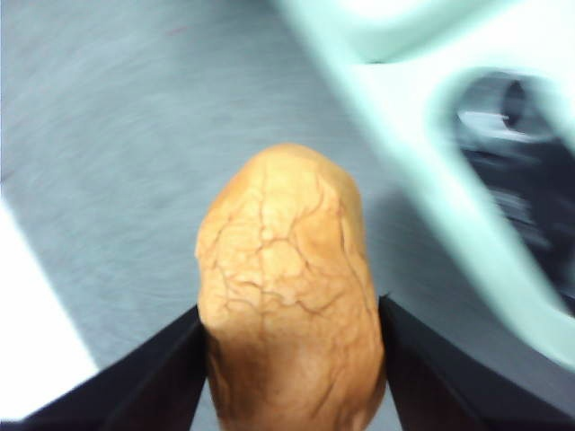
Q1. What's the camera depth reading for the potato seen at (287, 296)?
A) 246 mm
B) 157 mm
C) 100 mm
A1. C

Q2. How much is the distance from the potato seen at (287, 296) to the surface at (129, 375)?
A) 10 mm
B) 39 mm
C) 75 mm
D) 20 mm
A2. B

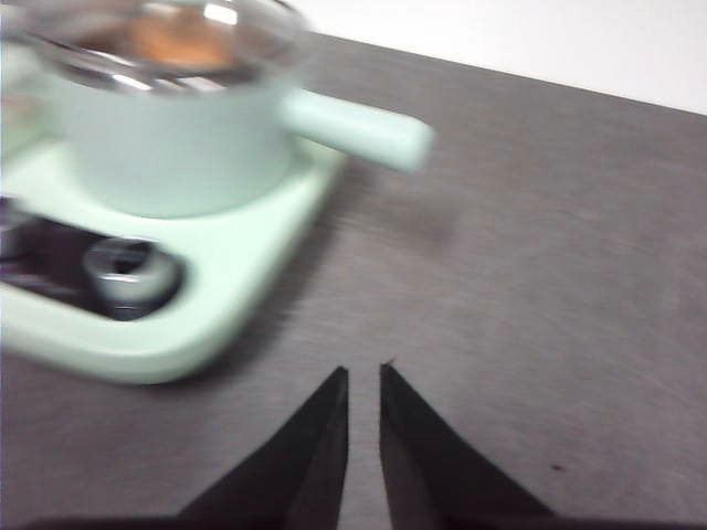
Q3. What's the camera depth reading for the potatoes seen at (167, 43)?
A) 160 mm
B) 563 mm
C) 85 mm
D) 300 mm
A3. D

Q4. How much is the distance from the steamer seen at (165, 133) to the potatoes seen at (167, 43)?
A) 77 mm
B) 46 mm
C) 27 mm
D) 130 mm
A4. A

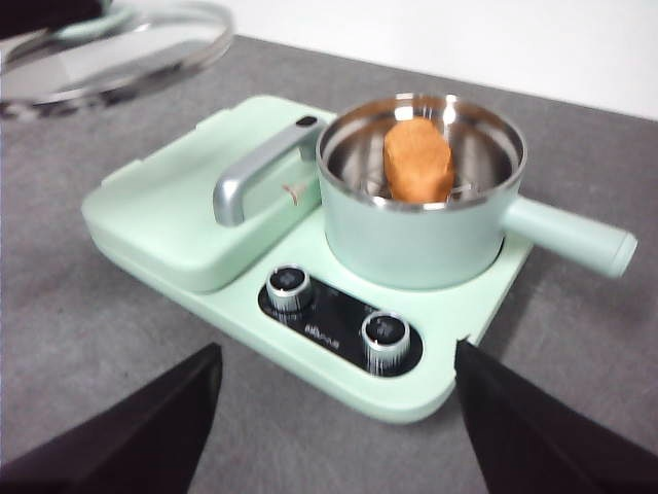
Q5. What's the camera depth reading for the orange-brown potato seen at (417, 160)?
A) 1078 mm
B) 349 mm
C) 614 mm
A5. B

Q6. How much is the distance from the orange-brown potato seen at (417, 160) to the surface at (221, 413)?
A) 121 mm
B) 243 mm
A6. B

